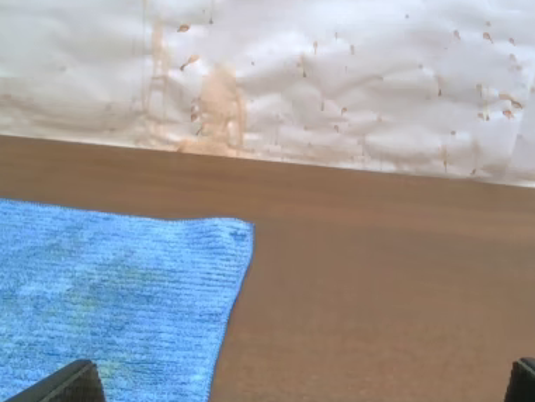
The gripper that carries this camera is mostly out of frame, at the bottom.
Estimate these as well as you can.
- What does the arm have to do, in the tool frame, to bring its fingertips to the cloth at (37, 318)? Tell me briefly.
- It's 0.202m to the left, 0.139m down and 0.182m forward.
